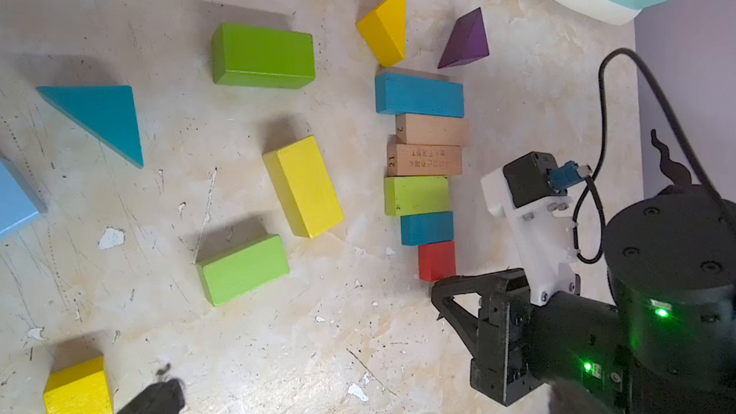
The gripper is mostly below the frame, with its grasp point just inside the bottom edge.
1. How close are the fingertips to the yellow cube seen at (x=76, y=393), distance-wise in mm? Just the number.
176
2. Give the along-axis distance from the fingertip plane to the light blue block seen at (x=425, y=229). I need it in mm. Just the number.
219
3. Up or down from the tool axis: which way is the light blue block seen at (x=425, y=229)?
down
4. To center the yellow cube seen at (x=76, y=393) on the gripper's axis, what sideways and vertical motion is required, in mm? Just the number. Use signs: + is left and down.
[138, 86]
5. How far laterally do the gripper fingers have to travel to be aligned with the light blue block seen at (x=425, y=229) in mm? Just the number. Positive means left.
-59
